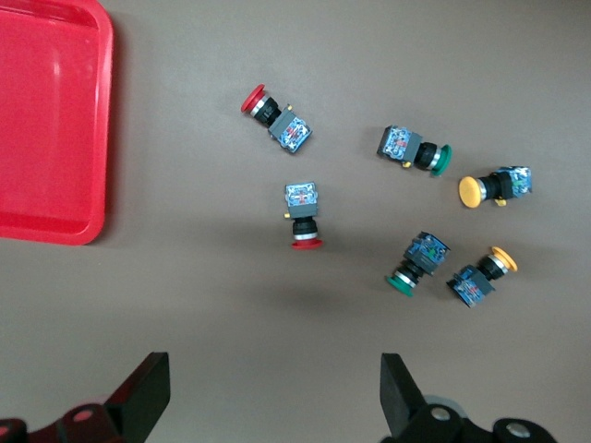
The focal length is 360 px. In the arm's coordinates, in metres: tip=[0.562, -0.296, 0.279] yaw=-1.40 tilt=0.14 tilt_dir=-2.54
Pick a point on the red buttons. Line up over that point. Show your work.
Red buttons: pixel (276, 121)
Going straight down, the gripper lands at: (276, 228)
Error right in the picture: about 0.002 m
Error up in the picture: about 0.124 m
Picture right, in the arm's axes = (cos(yaw), sin(yaw)) = (cos(-1.40), sin(-1.40)) = (0.170, -0.985)
Picture up, in the arm's axes = (-sin(yaw), cos(yaw)) = (0.985, 0.170)
Move = error right * picture right + error up * picture up = 0.002 * (0.170, -0.985) + 0.124 * (0.985, 0.170) = (0.122, 0.019) m
Target = tip + move = (0.562, -0.296) + (0.122, 0.019) = (0.684, -0.277) m
Distance to move = sqrt(0.122^2 + 0.019^2) = 0.123 m
Lined up to begin with (within 0.02 m)? 0.123 >= 0.02, so no
